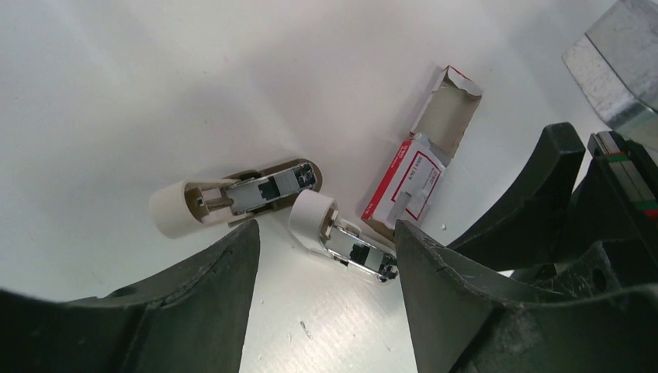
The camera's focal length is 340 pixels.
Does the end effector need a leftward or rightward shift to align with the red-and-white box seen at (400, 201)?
The red-and-white box seen at (400, 201)? right.
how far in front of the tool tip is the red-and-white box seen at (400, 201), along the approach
I'd say 2.1 inches.
